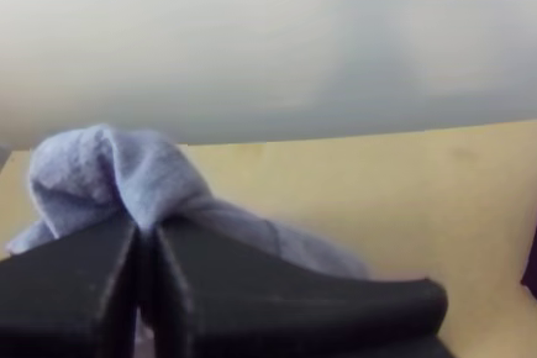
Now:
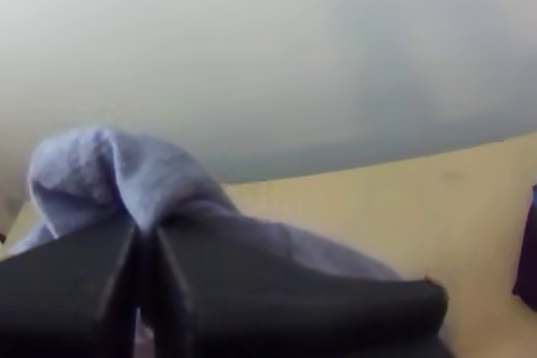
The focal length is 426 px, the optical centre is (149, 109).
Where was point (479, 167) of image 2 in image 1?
[490, 146]
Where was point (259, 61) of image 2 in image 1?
[266, 14]
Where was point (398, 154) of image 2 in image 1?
[401, 125]
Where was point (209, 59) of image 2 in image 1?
[212, 9]
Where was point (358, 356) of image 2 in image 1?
on the gripper
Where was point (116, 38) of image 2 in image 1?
out of view
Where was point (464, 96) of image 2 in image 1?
[476, 72]
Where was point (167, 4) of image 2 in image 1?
out of view
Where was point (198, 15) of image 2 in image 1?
out of view
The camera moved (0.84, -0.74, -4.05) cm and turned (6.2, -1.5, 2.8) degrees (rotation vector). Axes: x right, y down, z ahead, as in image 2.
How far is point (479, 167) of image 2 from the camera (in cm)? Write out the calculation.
Same point in image 1: (490, 146)
Lens distortion: too large to triangulate
Depth by eye ≈ 41.2 cm
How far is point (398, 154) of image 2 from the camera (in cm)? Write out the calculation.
Same point in image 1: (401, 125)
Lens distortion: too large to triangulate
Depth by eye ≈ 65.4 cm
